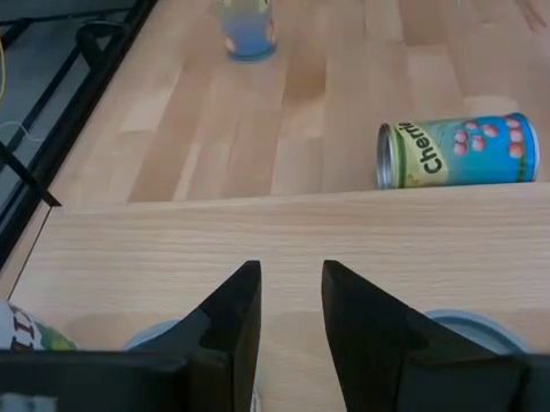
Question: From the wrist camera view, how far is the can near (477, 150) from the fingertips? Report lengths in centimeters.
Answer: Roughly 21.8 cm

